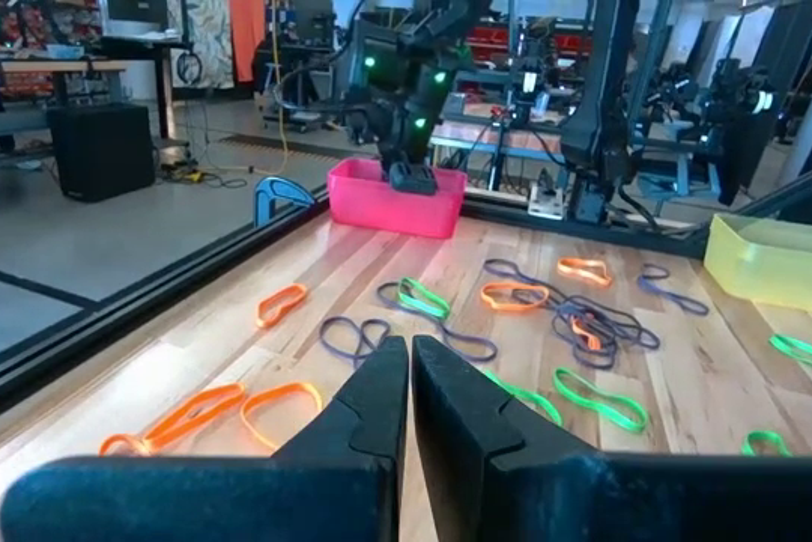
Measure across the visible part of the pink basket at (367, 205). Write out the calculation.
Actual size ≈ 17.6 cm
Opposite edges: (328, 188), (460, 206)
Size in the image = sqrt((460 - 328)^2 + (206 - 188)^2) = 133 px
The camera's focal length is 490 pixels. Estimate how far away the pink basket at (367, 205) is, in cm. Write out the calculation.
Distance = focal length * actual size / size in the image = 490 * 17.6 / 133 = 64.8 cm
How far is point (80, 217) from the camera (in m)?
3.000
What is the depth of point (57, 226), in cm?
284.1
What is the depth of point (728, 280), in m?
0.560
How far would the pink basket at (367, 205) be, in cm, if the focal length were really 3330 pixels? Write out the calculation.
Distance = focal length * actual size / size in the image = 3330 * 17.6 / 133 = 440.7 cm
